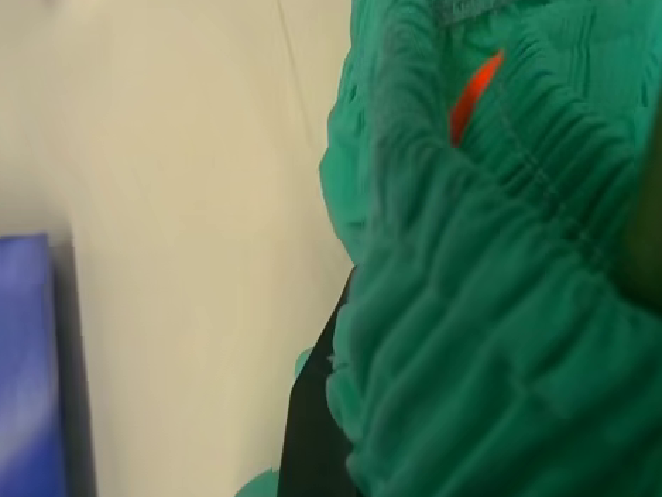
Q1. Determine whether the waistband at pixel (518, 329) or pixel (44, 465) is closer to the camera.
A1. the waistband at pixel (518, 329)

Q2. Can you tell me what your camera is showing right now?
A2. A close-up of gathered green fabric beside a pale surface, with a flat-looking blue object at the left edge and a small bit of orange-red among the folds.

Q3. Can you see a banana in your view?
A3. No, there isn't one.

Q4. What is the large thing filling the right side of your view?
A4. It's a piece of green fabric with gathered, elastic-looking folds.

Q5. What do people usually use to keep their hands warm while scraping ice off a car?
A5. Gloves

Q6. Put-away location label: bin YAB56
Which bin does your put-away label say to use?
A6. Bin YAB56

